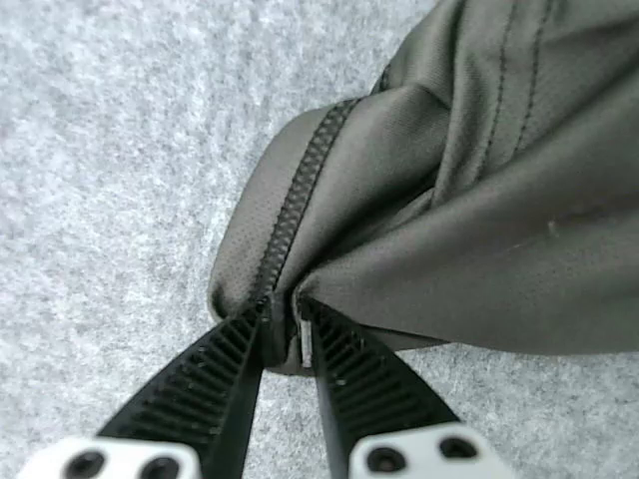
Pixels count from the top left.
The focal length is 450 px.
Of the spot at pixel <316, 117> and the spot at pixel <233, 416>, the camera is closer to the spot at pixel <233, 416>.
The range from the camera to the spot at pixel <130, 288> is 15 cm.
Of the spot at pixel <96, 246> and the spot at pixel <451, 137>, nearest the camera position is the spot at pixel <451, 137>.
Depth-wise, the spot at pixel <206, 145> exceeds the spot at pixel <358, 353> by 3 cm.
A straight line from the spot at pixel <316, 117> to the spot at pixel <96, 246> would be 8 cm long.
